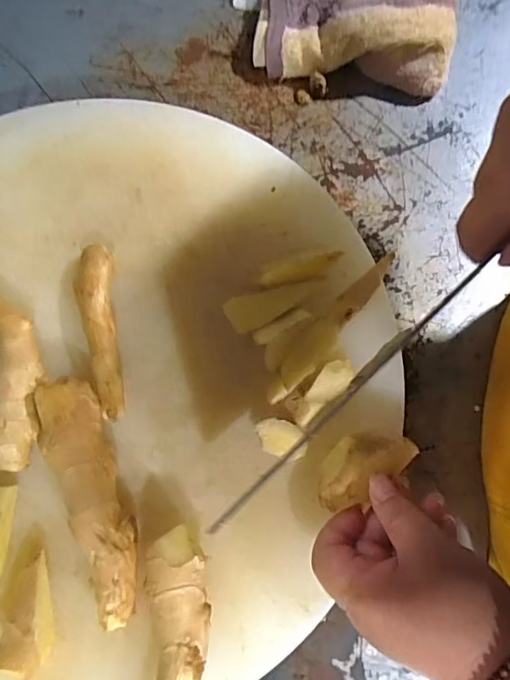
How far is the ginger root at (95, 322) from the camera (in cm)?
32.4
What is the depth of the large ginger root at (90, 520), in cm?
29.3
